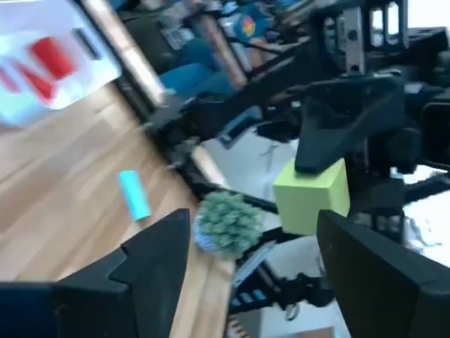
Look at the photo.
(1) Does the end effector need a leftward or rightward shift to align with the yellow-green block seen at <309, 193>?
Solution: Right.
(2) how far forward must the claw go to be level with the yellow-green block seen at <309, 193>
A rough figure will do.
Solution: 3 cm.
